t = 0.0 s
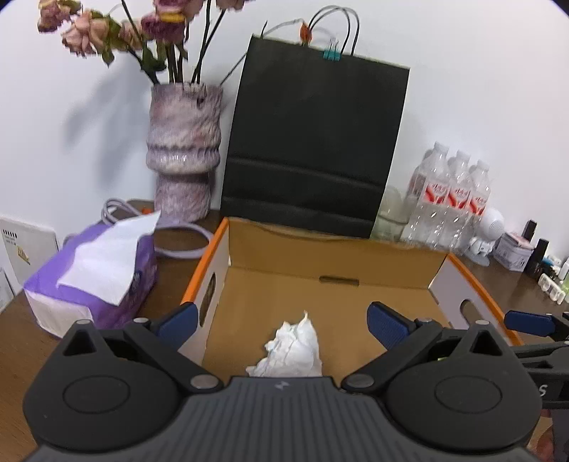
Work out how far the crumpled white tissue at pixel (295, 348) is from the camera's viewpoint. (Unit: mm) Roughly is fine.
approx. 205 millimeters
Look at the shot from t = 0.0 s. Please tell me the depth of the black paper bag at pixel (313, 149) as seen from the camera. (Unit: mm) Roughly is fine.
approx. 382 millimeters
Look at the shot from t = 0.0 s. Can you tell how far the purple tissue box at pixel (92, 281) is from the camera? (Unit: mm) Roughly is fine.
approx. 179 millimeters
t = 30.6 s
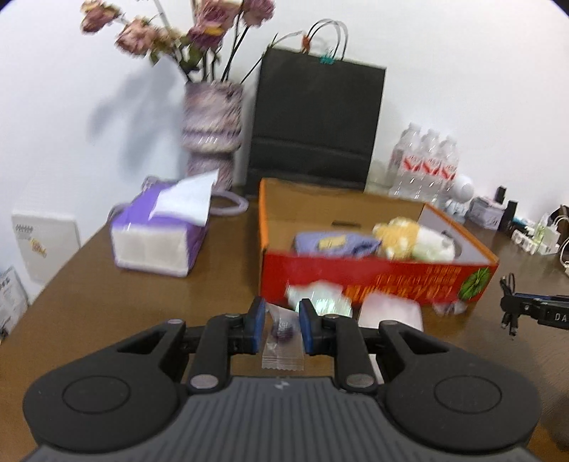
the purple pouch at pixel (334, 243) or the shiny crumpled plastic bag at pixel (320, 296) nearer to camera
the shiny crumpled plastic bag
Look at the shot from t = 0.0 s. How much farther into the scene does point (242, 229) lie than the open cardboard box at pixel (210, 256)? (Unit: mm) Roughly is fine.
approx. 80 millimeters
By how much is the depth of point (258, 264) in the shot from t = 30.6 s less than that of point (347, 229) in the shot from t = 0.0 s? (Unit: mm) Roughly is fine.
90 millimeters
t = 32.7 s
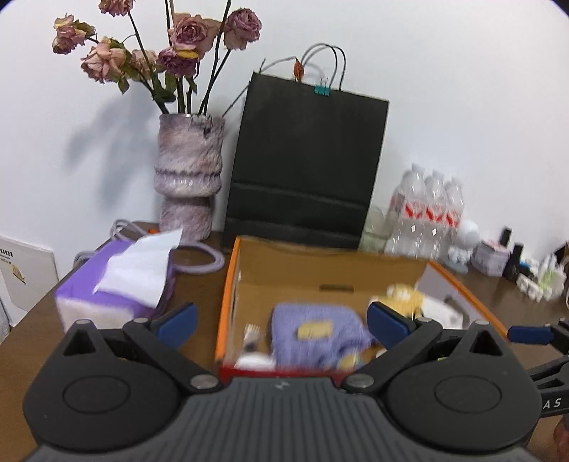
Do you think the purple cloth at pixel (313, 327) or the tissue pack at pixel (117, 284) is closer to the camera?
the tissue pack
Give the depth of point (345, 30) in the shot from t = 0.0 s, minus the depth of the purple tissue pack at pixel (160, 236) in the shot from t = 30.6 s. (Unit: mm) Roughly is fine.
104 millimeters
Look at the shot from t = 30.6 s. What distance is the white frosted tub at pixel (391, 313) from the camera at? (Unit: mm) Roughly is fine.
approx. 224 millimeters
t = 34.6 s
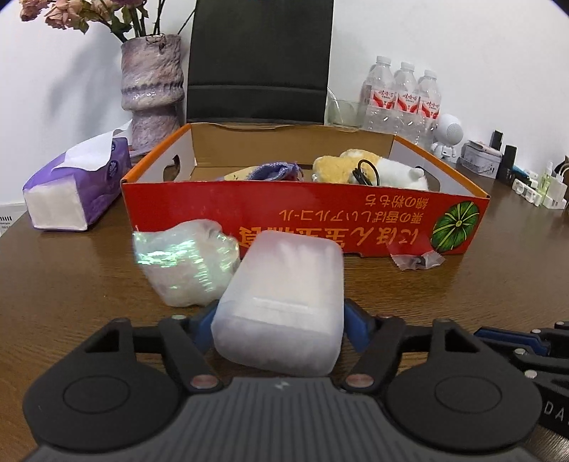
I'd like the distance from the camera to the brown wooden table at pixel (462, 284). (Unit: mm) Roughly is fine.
approx. 202 millimeters
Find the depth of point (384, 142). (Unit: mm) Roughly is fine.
approx. 387 millimeters
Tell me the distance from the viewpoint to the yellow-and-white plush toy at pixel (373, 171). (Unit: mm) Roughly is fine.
approx. 270 millimeters
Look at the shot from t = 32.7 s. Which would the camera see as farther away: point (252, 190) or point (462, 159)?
point (462, 159)
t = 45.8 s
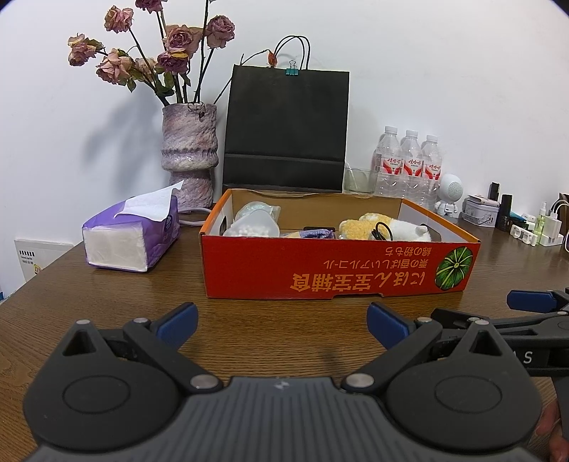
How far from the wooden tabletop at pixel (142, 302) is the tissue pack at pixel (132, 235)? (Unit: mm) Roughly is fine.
approx. 84 millimeters
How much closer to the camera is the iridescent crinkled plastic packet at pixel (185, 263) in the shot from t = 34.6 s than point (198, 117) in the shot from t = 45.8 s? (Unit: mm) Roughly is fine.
350 millimeters
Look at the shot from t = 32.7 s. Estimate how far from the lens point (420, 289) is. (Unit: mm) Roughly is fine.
approx. 419 millimeters
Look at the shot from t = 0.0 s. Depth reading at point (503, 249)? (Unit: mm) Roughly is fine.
approx. 530 millimeters
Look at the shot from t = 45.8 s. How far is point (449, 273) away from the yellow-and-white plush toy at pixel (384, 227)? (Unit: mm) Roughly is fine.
approx. 114 millimeters
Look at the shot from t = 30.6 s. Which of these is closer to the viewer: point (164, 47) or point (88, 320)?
point (88, 320)
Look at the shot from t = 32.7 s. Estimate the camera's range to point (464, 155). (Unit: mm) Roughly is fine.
approx. 546 millimeters
